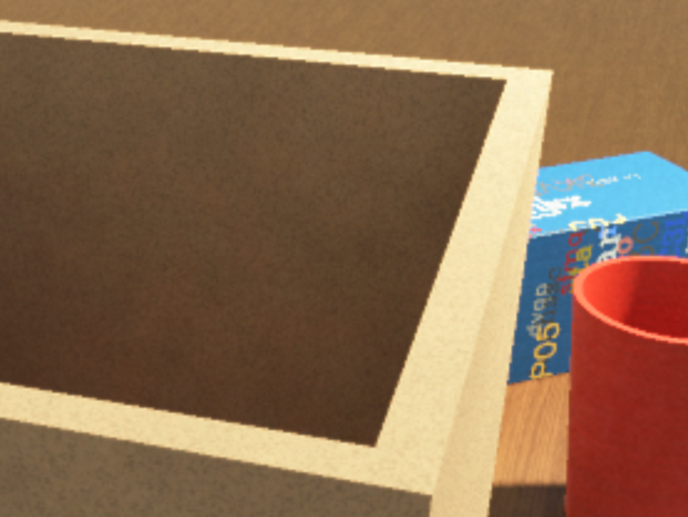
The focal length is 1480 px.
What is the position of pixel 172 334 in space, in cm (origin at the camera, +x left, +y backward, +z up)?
(5.0, -43.3, -2.2)

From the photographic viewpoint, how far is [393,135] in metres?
0.396

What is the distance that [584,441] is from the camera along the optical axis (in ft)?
1.881

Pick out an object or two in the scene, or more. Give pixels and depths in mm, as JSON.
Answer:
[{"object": "cup", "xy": [659, 393], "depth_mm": 544}]

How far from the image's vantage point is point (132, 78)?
403 millimetres

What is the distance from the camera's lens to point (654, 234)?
69.8 centimetres

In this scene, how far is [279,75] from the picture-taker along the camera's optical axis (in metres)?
0.395

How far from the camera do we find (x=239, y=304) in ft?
1.393

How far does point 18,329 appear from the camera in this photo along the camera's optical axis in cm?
44.3

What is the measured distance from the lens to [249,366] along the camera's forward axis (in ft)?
1.418
